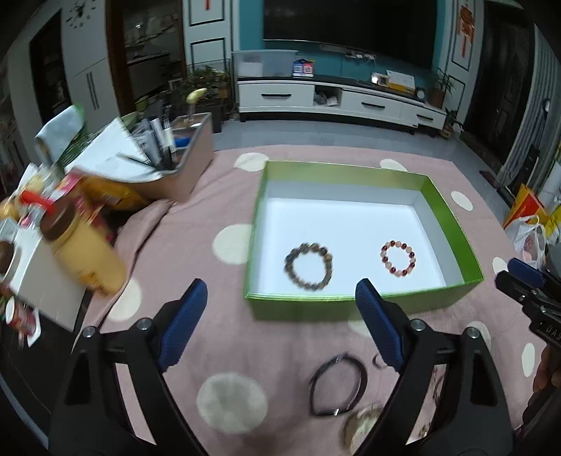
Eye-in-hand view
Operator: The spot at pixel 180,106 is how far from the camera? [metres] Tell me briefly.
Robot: Maybe 1.49 m.
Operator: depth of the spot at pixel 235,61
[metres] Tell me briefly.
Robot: It's 1.28 m away.
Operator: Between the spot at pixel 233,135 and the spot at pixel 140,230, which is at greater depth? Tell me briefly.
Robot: The spot at pixel 233,135, by depth.
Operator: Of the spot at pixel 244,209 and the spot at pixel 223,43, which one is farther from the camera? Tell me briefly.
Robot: Looks like the spot at pixel 223,43.
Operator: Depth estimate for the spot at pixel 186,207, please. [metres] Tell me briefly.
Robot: 0.34 m or so.
